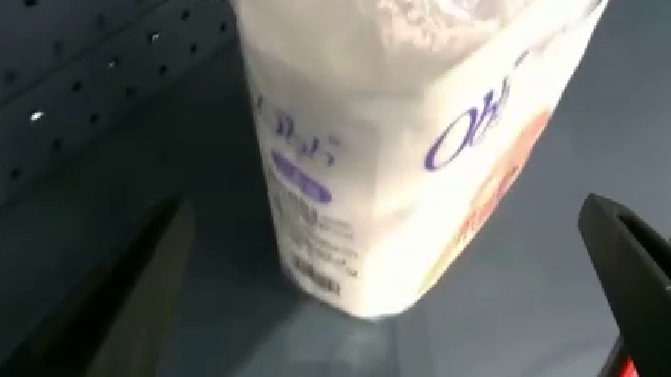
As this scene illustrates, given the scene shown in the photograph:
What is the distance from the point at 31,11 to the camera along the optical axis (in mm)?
230

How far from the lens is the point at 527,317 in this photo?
236 mm

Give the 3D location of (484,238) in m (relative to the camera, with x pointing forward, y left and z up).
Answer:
(0.263, -0.078, -0.026)

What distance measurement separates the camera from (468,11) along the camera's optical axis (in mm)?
116

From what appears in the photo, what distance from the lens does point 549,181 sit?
0.282m

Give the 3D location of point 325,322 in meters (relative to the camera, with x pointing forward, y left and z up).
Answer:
(0.239, 0.005, -0.064)

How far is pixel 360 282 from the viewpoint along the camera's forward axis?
19.9 centimetres

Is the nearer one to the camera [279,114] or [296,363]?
[279,114]

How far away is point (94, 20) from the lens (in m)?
0.257

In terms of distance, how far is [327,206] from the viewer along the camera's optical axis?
0.498 ft

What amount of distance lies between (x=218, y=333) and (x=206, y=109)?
141 millimetres

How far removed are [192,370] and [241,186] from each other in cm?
10.3

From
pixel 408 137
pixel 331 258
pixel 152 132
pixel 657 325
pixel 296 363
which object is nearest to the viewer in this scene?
pixel 657 325

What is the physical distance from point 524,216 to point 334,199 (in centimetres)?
15.9

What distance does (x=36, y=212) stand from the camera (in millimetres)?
272

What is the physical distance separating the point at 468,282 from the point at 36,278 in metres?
0.216

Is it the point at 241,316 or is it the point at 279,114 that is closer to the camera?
the point at 279,114

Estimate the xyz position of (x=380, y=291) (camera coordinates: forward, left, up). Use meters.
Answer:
(0.208, -0.019, -0.043)

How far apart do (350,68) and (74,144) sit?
0.758 ft

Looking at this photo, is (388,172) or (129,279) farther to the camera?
(388,172)

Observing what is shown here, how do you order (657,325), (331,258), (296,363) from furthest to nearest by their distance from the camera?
1. (296,363)
2. (331,258)
3. (657,325)

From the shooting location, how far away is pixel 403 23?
0.108 m
